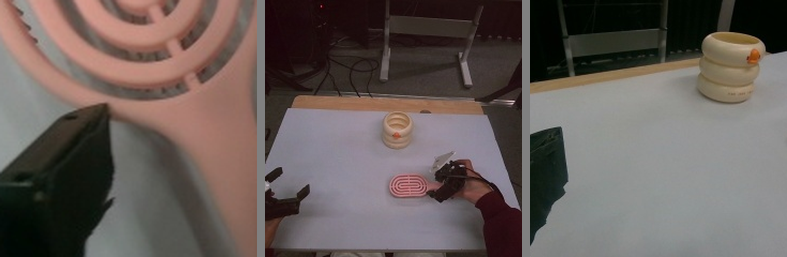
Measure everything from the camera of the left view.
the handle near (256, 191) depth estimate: 99 millimeters
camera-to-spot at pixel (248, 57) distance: 101 millimeters
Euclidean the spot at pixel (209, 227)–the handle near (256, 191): 31 millimeters
